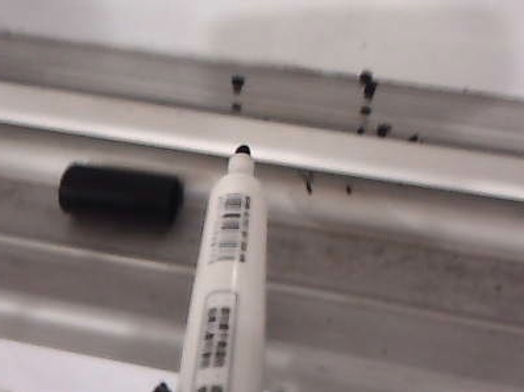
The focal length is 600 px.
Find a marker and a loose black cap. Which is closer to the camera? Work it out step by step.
Marker: pixel (223, 325), depth ≈ 10.8 cm
Loose black cap: pixel (119, 191), depth ≈ 17.1 cm
Compare the depths: 10.8 < 17.1
Closer to the camera: marker
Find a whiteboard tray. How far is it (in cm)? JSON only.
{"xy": [471, 297], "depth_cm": 15.2}
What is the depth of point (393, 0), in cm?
15.2
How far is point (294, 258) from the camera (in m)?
0.16
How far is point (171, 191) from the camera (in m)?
0.17
